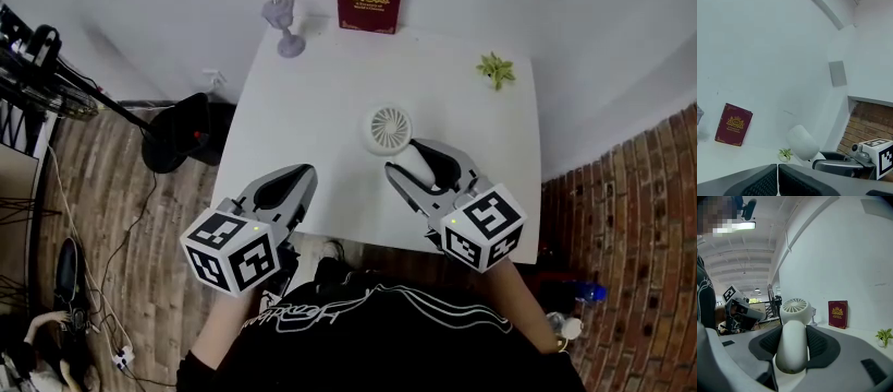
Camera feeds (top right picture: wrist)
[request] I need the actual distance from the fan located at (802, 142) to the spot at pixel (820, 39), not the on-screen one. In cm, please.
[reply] From the fan located at (802, 142) to the spot at pixel (820, 39) it is 92.0 cm.
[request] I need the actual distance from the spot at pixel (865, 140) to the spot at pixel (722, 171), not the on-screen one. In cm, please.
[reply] From the spot at pixel (865, 140) to the spot at pixel (722, 171) it is 99.7 cm.
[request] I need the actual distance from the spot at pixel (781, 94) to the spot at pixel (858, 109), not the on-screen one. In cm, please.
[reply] From the spot at pixel (781, 94) to the spot at pixel (858, 109) it is 74.7 cm.
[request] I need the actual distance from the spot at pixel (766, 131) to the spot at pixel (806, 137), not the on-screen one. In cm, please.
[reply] From the spot at pixel (766, 131) to the spot at pixel (806, 137) it is 51.4 cm.
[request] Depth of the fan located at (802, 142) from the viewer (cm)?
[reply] In camera coordinates, the fan located at (802, 142) has a depth of 16.4 cm.
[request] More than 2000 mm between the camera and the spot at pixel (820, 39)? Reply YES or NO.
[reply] NO.
